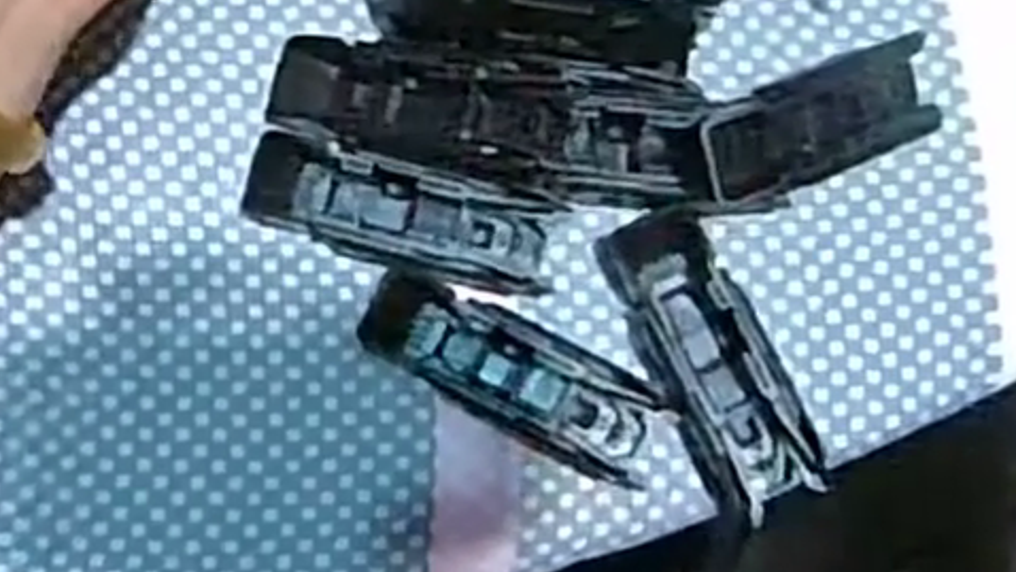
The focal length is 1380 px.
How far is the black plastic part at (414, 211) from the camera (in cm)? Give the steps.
Opposite edges: (248, 173), (544, 264)
Actual span ~ 6.6 cm
Apparent span = sqrt((544 - 248)**2 + (264 - 173)**2) = 310 px
Depth = focal length * actual span / apparent span = 1380 * 6.6 / 310 = 29.4 cm
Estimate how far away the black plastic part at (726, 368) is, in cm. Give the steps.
Opposite edges: (637, 218), (781, 495)
Actual span ~ 6.7 cm
Apparent span = sqrt((781 - 637)**2 + (495 - 218)**2) = 312 px
Depth = focal length * actual span / apparent span = 1380 * 6.7 / 312 = 29.6 cm
